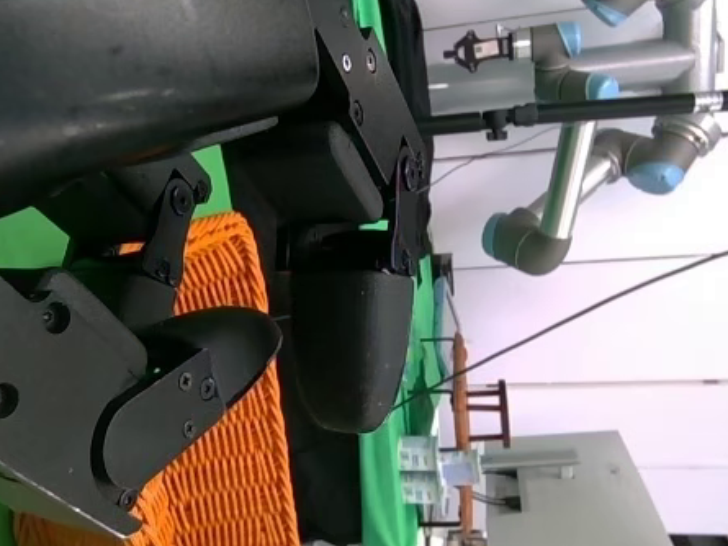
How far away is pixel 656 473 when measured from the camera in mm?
2162

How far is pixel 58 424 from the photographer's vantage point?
8.2 centimetres

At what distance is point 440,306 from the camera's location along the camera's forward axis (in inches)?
67.20

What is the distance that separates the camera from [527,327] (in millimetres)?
2137

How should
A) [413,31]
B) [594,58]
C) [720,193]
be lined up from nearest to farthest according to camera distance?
[413,31] → [594,58] → [720,193]

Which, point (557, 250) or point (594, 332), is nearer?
point (557, 250)

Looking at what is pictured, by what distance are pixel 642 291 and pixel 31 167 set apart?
214.7cm

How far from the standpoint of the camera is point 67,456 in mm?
83

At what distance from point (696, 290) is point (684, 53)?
77.5 cm

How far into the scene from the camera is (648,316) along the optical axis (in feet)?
6.615

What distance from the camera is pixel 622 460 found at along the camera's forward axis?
5.115ft

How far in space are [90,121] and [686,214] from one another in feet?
6.968

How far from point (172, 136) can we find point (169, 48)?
0.010 m

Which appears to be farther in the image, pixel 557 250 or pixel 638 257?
pixel 638 257

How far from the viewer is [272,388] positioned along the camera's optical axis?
1.445 ft

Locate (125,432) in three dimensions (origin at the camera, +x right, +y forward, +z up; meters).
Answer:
(-0.034, 0.090, -0.023)

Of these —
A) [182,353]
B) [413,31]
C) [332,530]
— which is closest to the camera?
[182,353]

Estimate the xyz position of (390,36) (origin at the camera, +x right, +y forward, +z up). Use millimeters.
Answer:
(44, 1112, 408)

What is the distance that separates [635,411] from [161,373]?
2.204 meters

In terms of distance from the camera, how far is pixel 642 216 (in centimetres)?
196.4

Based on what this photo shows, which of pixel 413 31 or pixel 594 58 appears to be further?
pixel 594 58

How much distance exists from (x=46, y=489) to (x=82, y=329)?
2.1cm

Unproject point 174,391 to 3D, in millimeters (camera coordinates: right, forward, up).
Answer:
(-30, 99, -19)
